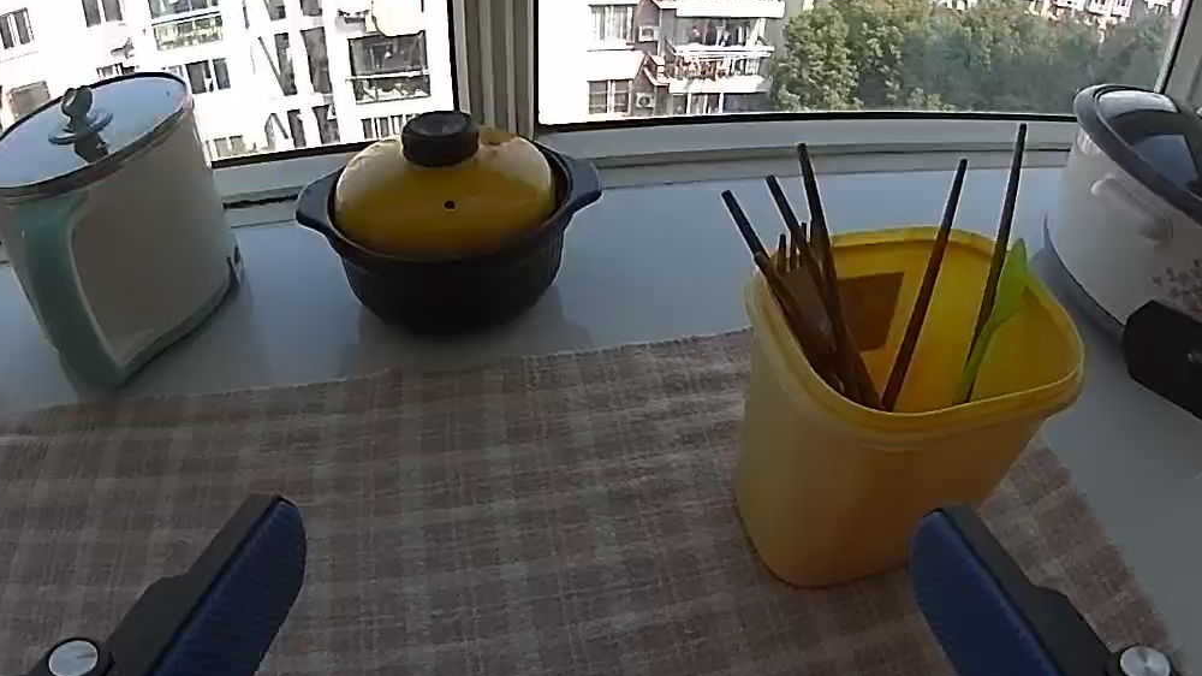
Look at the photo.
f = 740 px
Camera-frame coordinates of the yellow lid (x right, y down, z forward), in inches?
(-3.6, -2.5, 17.1)
